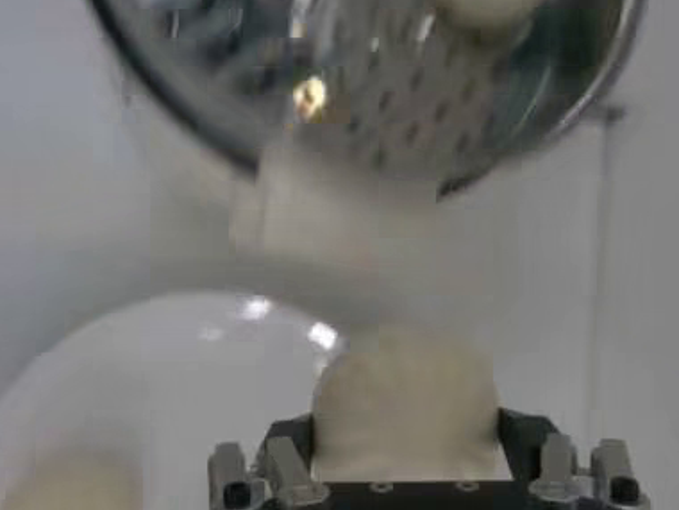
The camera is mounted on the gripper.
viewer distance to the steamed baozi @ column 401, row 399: 22 centimeters.
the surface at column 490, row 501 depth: 15 centimeters.
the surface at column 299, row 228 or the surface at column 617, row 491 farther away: The surface at column 299, row 228.
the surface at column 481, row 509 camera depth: 15 centimeters.
